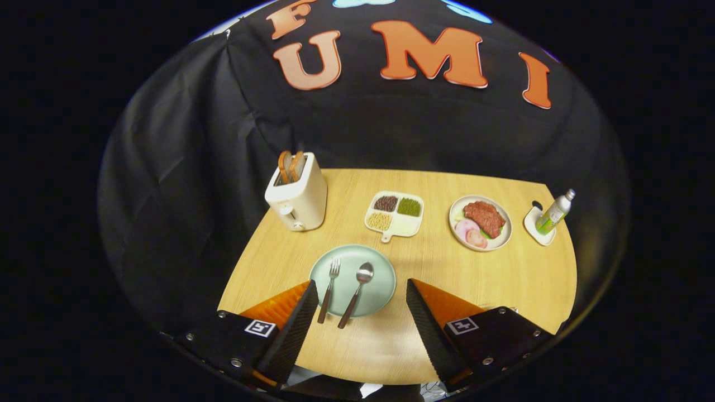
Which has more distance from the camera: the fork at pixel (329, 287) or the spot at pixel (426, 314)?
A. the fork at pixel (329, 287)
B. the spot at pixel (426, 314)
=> A
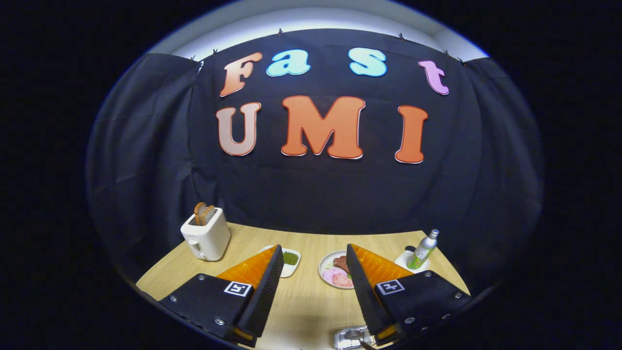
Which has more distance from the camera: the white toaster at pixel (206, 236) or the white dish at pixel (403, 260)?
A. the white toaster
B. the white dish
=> B
